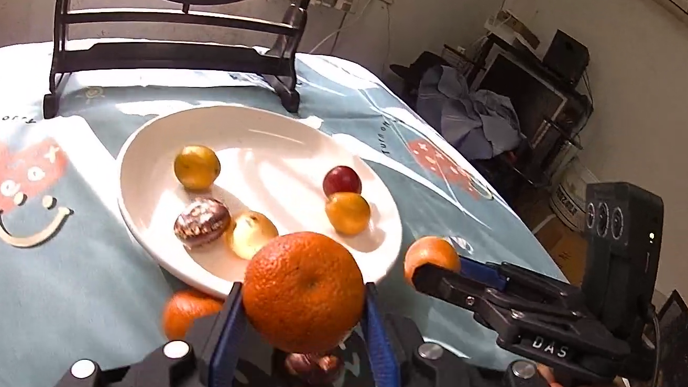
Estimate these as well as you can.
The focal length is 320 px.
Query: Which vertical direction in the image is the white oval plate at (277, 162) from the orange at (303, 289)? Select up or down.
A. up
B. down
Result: A.
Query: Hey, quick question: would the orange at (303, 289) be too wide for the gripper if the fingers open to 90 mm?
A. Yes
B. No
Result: B.
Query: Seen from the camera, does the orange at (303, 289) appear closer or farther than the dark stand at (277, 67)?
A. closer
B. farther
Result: A.
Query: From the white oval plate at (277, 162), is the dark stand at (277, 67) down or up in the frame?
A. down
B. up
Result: B.
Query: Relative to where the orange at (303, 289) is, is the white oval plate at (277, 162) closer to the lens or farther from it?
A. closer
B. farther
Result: B.
